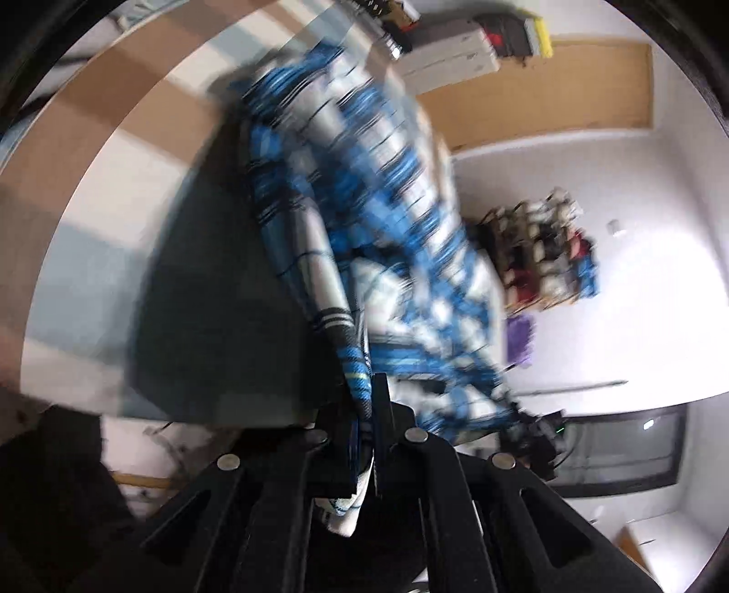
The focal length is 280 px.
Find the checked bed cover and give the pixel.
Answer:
(114, 192)

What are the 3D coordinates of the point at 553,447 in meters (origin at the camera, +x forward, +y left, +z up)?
(0.273, -0.241, -0.170)

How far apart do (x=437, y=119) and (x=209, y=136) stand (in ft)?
7.033

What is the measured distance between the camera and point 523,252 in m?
1.393

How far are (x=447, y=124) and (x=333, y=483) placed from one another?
7.564 feet

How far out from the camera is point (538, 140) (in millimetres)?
1632

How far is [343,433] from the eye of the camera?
0.274ft

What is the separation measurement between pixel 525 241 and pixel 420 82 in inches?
40.58

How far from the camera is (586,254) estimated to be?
1.184 meters

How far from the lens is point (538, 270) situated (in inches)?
50.57

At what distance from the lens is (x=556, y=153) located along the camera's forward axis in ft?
5.151

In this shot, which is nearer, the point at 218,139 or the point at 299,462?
the point at 299,462

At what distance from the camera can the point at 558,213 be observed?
1.266 metres

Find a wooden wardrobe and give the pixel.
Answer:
[537,87]

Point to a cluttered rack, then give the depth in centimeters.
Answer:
[546,260], 127.4 centimeters

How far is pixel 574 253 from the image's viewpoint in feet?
3.939

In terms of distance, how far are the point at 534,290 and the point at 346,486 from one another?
1.551 metres

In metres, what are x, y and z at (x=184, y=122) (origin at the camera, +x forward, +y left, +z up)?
(0.122, 0.113, 0.121)

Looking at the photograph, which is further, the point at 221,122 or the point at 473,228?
the point at 473,228

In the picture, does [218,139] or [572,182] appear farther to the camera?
[572,182]
